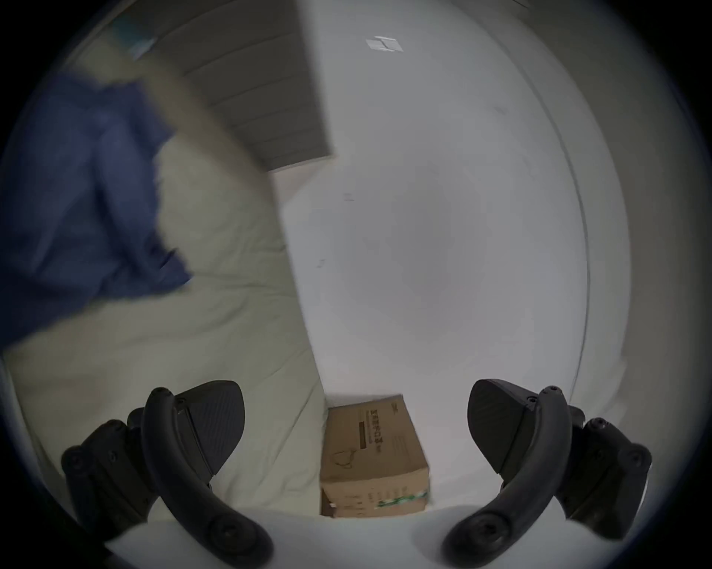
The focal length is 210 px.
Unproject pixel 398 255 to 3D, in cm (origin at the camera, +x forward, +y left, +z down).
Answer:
(120.1, -24.2, -17.7)

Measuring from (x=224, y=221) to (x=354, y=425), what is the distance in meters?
1.19

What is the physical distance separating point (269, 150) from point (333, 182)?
1.422ft

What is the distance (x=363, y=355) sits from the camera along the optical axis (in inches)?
49.34

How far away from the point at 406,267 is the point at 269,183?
860mm

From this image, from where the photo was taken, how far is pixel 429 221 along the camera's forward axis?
118.7 centimetres

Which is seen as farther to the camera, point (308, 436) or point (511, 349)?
point (511, 349)

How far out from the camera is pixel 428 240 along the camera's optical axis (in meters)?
1.20

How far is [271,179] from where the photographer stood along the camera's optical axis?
34.61 inches

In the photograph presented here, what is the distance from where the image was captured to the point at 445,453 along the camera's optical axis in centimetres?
134.3

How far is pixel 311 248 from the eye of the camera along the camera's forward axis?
3.822 ft

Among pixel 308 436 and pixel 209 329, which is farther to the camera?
pixel 308 436

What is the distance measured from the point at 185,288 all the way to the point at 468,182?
1.52m

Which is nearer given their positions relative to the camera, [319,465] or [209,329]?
[209,329]

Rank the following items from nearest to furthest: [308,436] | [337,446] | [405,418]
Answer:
1. [308,436]
2. [337,446]
3. [405,418]

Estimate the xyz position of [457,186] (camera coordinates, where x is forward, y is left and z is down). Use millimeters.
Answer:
(1169, -653, -640)

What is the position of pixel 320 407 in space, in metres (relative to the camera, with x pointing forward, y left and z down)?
(0.955, 0.182, 0.624)

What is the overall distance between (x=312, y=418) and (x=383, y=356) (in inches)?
24.56

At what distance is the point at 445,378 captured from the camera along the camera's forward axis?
1295mm

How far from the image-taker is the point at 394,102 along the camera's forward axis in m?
1.07

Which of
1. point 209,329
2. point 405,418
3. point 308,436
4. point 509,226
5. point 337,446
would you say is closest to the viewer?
point 209,329

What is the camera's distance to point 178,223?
0.826 feet

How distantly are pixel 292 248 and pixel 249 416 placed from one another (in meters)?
0.95
